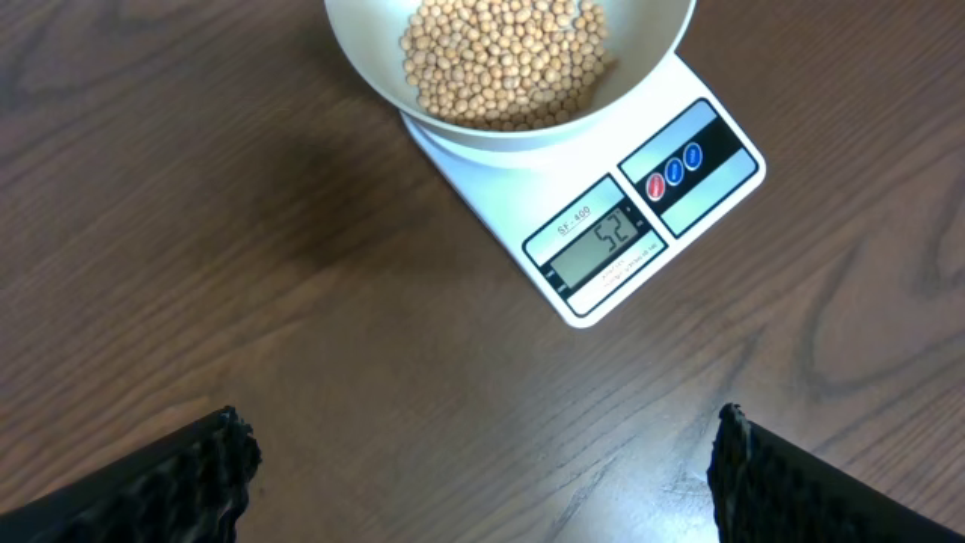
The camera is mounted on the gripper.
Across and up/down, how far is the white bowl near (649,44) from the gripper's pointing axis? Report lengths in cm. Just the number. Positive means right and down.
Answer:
[+7.9, -6.7]
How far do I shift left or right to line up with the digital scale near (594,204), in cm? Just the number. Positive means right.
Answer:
+6.3
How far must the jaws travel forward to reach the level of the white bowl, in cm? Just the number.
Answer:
18.9
